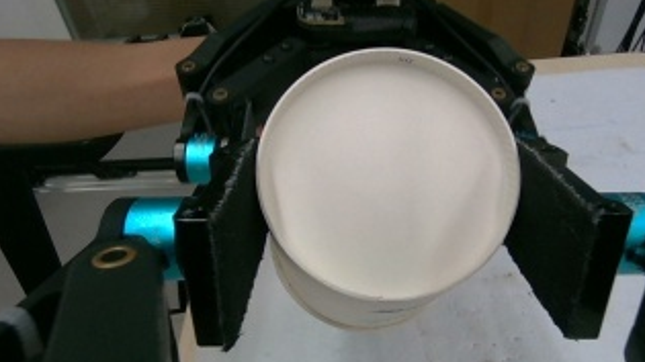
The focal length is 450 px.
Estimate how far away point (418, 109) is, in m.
0.09
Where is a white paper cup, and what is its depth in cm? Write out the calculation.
Pixel: (388, 168)
Opposite edges: (307, 73), (451, 284)
Size in pixels = √((451 - 307)² + (284 - 73)²) = 255 px
Physical size ≈ 5.3 cm
Distance = focal length · physical size / size in pixels = 450 · 5.3 / 255 = 9.4 cm
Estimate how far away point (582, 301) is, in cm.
7.6
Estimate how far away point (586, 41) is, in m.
1.85
